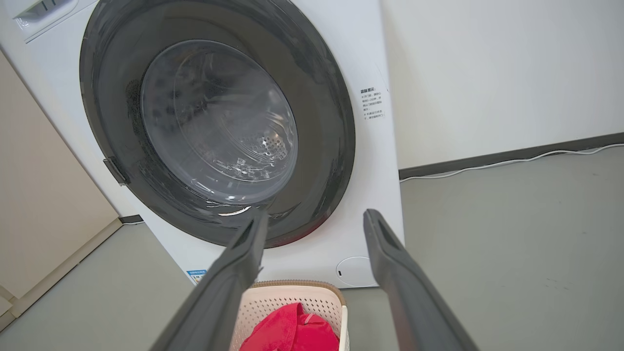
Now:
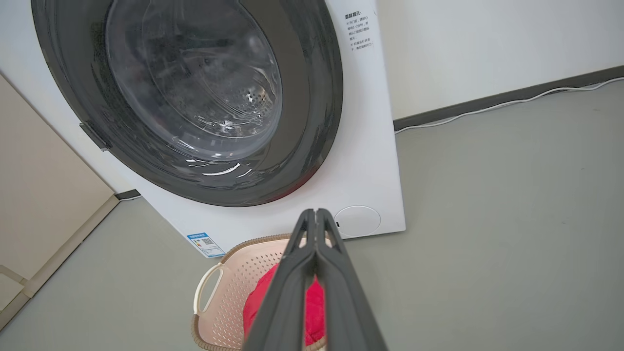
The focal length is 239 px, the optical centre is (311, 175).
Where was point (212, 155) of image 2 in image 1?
[226, 197]
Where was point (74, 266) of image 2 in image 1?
[66, 289]
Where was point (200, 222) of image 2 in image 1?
[202, 259]
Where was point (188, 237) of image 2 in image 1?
[187, 272]
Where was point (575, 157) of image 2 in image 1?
[576, 220]
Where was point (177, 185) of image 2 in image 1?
[186, 222]
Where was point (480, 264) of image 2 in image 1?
[483, 327]
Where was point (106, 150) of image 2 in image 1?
[124, 185]
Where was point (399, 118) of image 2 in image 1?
[404, 168]
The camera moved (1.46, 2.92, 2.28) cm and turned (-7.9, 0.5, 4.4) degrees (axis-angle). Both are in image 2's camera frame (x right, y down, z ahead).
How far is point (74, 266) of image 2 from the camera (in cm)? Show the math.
Same point in image 1: (66, 289)
Lens distortion: too large to triangulate
Depth by eye ~ 97.4 cm
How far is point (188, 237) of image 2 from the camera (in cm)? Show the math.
Same point in image 1: (187, 272)
Lens distortion: small
Corrected for the turn = (187, 272) rotated by (7.9, -0.5, -4.4) degrees = (196, 245)
Shift in x = 196 - 188 = 8 px, too small to triangulate
Depth by eye ~ 67.1 cm
